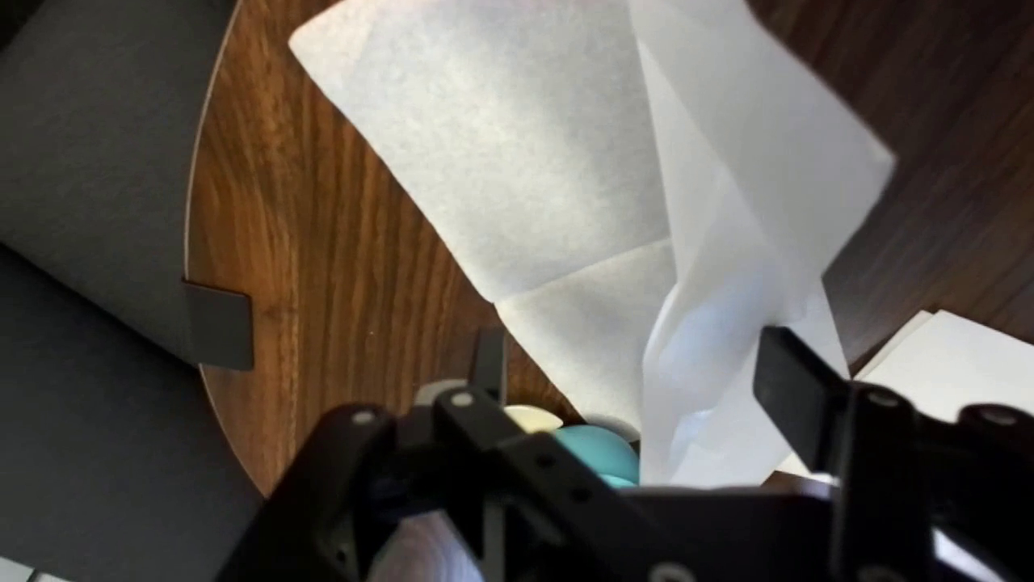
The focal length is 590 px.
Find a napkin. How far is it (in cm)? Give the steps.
Position in the image: (557, 153)
Edge pixels: (484, 296), (774, 38)
Apparent size = √((774 − 484)² + (296 − 38)²) = 388 px
Physical size ≈ 13.5 cm
Distance = focal length × physical size ÷ apparent size = 590 × 13.5 ÷ 388 = 20.5 cm
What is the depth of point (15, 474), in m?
1.005
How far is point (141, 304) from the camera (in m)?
1.150
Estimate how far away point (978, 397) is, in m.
0.273
